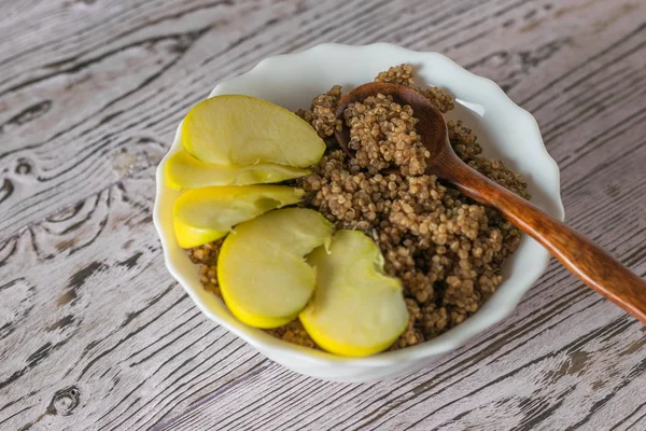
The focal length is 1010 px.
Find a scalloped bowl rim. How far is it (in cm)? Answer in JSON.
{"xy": [402, 353], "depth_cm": 38.0}
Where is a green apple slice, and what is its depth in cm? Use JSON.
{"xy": [222, 174], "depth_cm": 40.1}
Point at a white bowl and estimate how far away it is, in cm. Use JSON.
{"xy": [471, 108], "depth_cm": 45.3}
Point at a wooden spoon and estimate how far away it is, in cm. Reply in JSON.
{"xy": [508, 203], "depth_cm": 40.3}
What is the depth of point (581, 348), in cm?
45.4
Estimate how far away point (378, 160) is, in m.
0.418
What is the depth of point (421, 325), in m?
0.392
